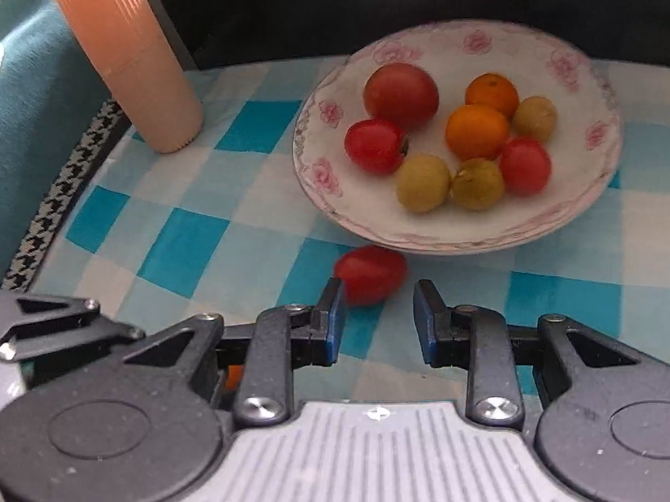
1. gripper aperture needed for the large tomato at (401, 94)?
4.3 cm
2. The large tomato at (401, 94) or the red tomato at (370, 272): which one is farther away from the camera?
The large tomato
